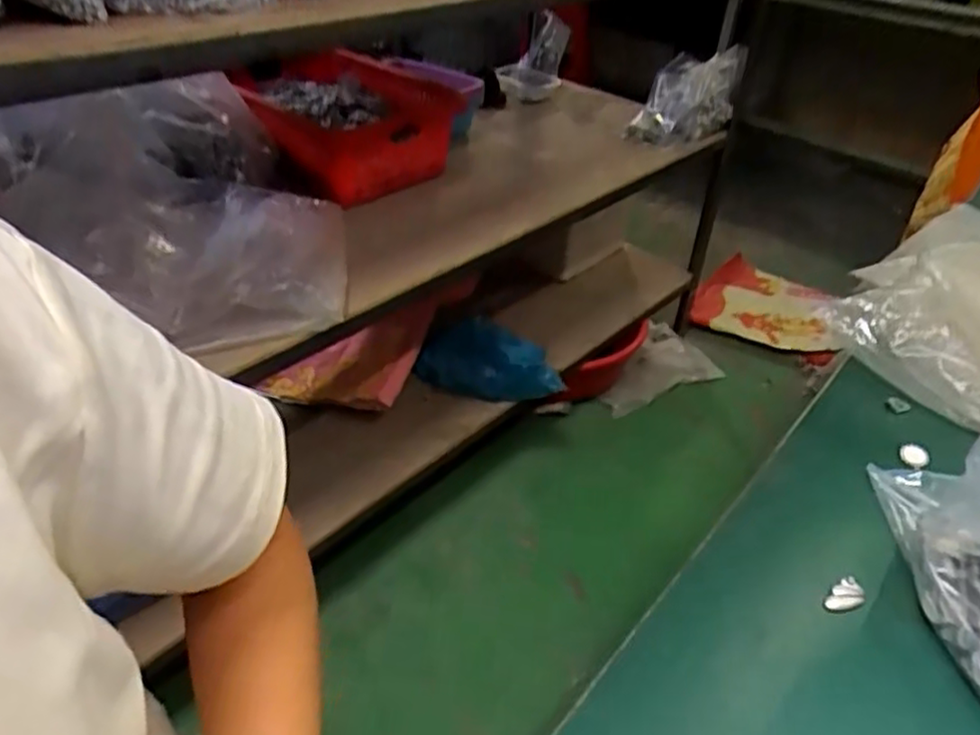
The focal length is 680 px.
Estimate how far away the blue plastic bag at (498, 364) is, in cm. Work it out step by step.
Edges: (418, 355), (564, 388)
Physical size ≈ 29.2 cm
Apparent size = √((564 − 418)² + (388 − 355)²) = 150 px
Distance = focal length × physical size ÷ apparent size = 680 × 29.2 ÷ 150 = 132.4 cm
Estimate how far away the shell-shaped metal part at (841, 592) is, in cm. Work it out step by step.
Edges: (824, 598), (865, 598)
Physical size ≈ 2.8 cm
Apparent size = 865 − 824 = 41 px
Distance = focal length × physical size ÷ apparent size = 680 × 2.8 ÷ 41 = 46.4 cm
